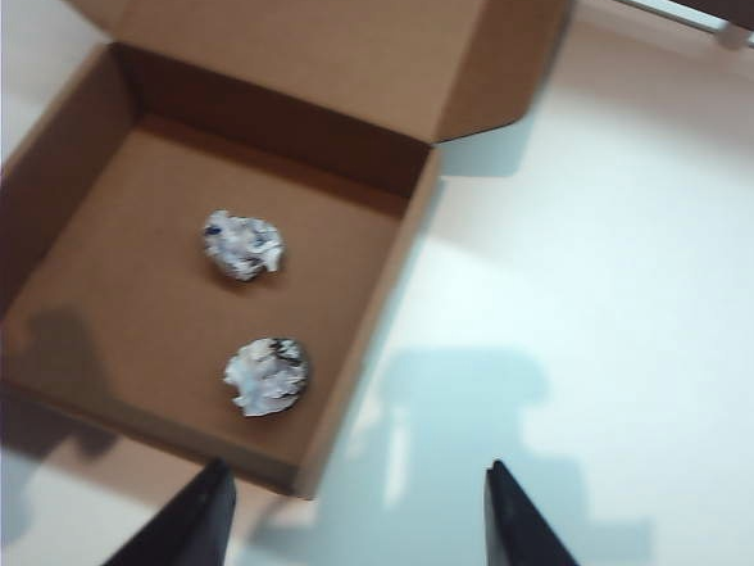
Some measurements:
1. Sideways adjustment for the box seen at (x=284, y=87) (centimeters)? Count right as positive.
-7.0
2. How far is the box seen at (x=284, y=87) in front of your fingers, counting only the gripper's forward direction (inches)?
10.2
